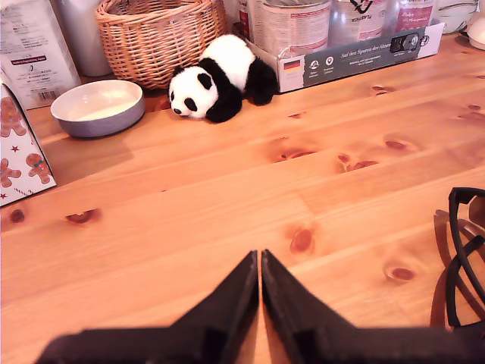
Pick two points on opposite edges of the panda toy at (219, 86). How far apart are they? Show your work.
Physical size ≈ 13.4 cm
Edge pixels: (182, 115), (258, 58)
Apparent size = √((258 − 182)² + (115 − 58)²) = 95 px
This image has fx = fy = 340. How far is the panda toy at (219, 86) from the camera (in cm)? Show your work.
Distance = focal length × physical size / apparent size = 340 × 13.4 / 95 = 48.0 cm
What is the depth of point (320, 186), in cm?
33.4
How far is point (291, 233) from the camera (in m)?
0.30
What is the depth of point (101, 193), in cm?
35.5
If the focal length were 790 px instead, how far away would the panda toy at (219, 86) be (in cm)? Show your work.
Distance = focal length × physical size / apparent size = 790 × 13.4 / 95 = 111.4 cm
